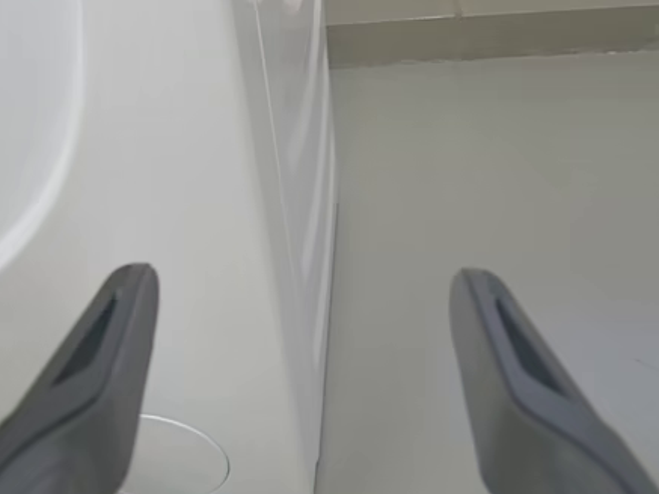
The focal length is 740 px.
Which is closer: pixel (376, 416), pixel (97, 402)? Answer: pixel (97, 402)
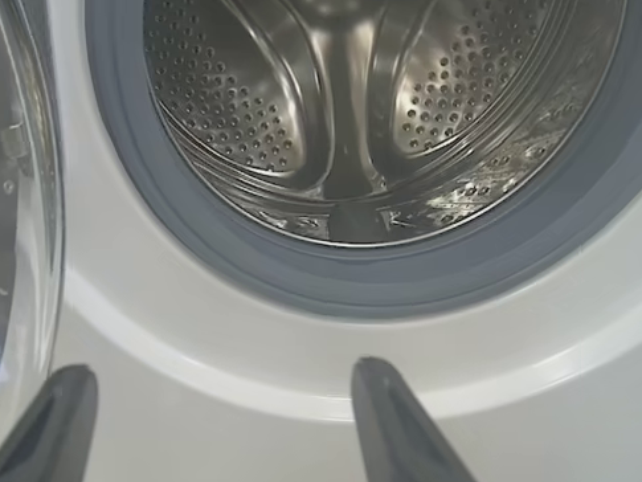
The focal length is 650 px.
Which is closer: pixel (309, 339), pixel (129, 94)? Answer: pixel (129, 94)
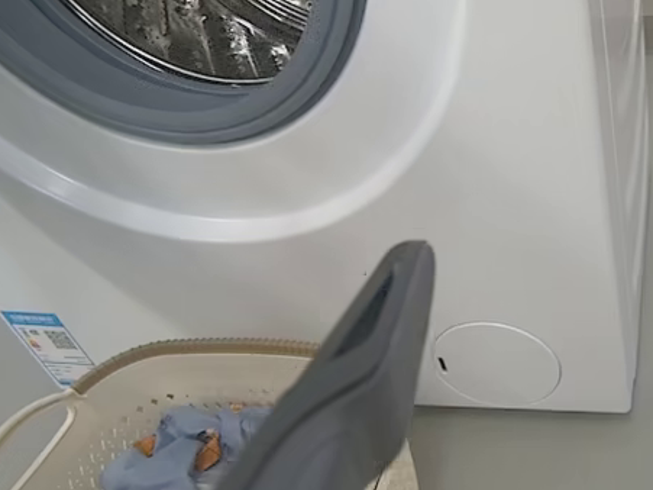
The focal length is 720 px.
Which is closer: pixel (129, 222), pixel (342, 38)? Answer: pixel (342, 38)
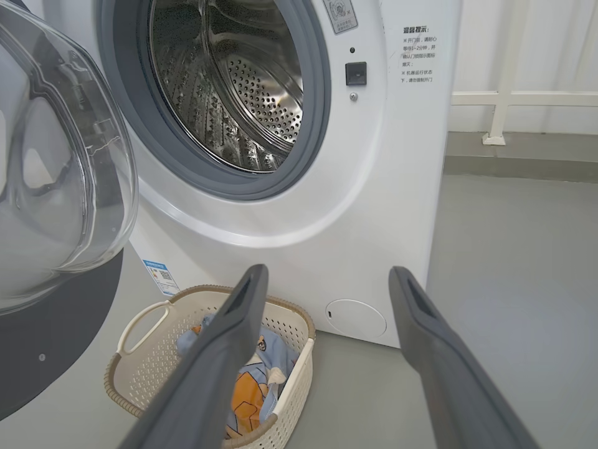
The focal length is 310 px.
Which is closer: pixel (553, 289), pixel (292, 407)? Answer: pixel (292, 407)
